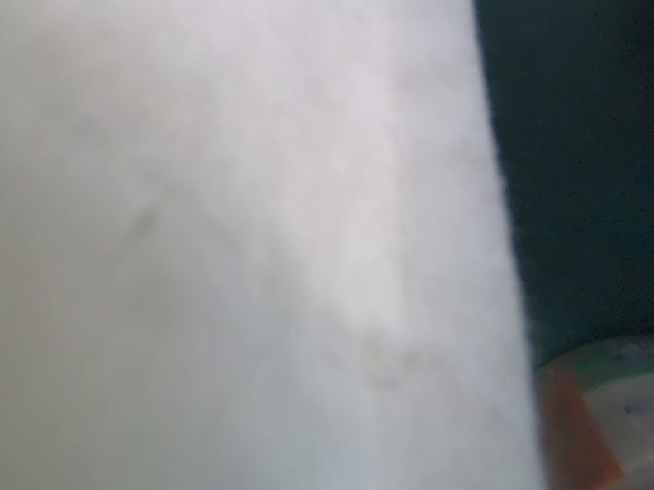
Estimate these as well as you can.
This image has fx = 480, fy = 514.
Q: How far are the surface at column 575, row 355 and the surface at column 622, row 19 from each other? Measure in inches. Roughly is fine. Say it as you would aloud.
A: Four inches
Q: Between the surface at column 556, row 162 and the surface at column 258, row 485, what's the distance? Measure in inches. Roughly is fine. Say it as you would aloud.
A: Five inches
Q: Please tell me the depth of the surface at column 575, row 355 as seen from the camera. Measure in inches. Roughly is fine. Say it as you would aloud.
A: Seven inches
Q: Any idea how far the surface at column 538, row 112 is from the surface at column 552, row 278? Measure in inches. Roughly is fine. Say it as you would aloud.
A: Two inches
